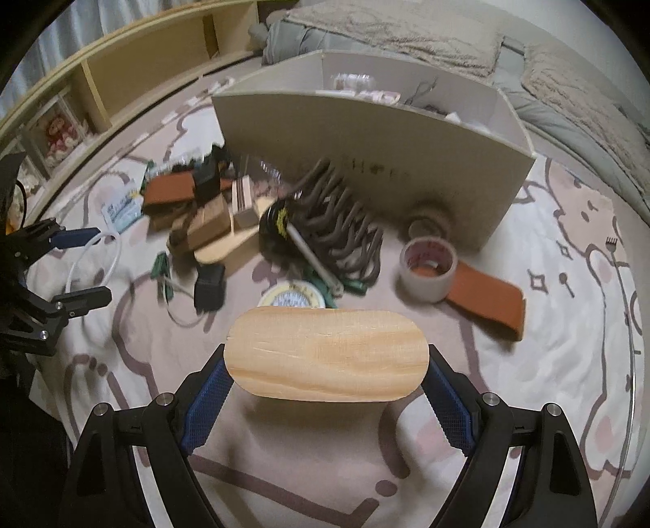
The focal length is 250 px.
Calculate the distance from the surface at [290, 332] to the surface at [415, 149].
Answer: 16.0 cm
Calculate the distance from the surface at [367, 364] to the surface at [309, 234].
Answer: 9.6 cm
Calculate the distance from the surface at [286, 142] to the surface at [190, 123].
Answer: 31.2 cm
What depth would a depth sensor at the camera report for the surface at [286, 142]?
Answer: 21.9 cm
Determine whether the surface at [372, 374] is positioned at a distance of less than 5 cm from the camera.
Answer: no
